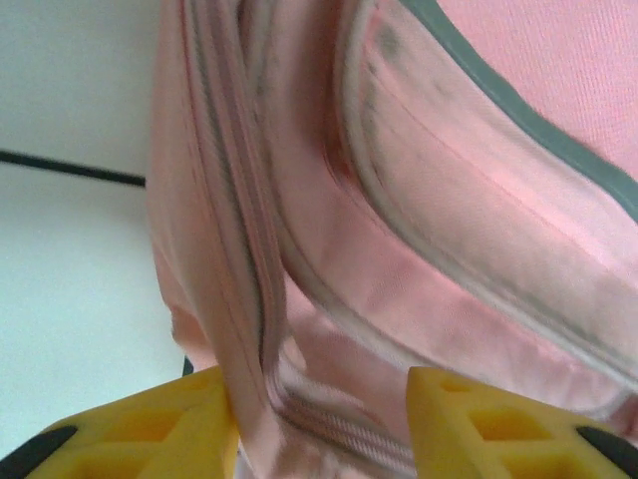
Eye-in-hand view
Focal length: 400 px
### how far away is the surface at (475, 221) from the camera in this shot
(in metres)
0.126m

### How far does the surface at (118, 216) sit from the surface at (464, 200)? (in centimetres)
11.5cm

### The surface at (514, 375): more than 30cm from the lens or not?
no

